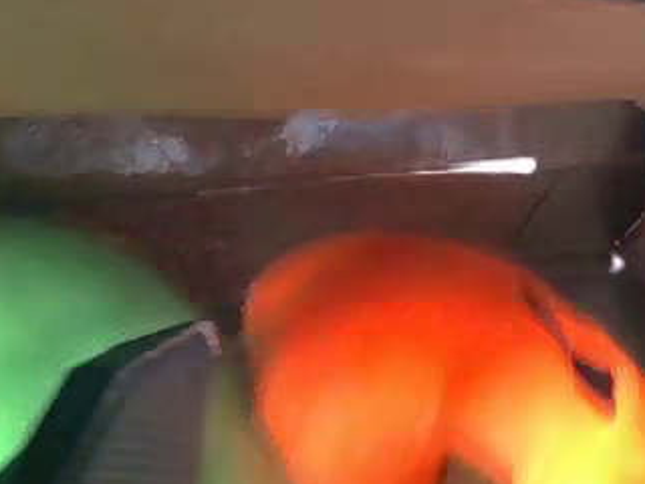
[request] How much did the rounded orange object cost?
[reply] The photo can't show that.
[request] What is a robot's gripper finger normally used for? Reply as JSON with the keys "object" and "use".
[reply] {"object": "gripper finger", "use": "grasping and holding things"}
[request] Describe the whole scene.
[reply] This is a blurry close-up with a large, rounded, bright orange shape that turns yellow toward the lower right, and a green shape on the left. A dark, angular piece with a pale tip stands in front of the green. Behind them is a dark surface with whitish smudges and a bright streak, with a plain brown band across the top.
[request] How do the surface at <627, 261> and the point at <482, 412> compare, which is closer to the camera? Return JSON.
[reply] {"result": "point at <482, 412>"}
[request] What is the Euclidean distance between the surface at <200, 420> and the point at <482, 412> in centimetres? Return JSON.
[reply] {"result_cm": 6}
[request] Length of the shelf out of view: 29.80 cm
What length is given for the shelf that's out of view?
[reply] The shelf's length is given as 29.80 cm.
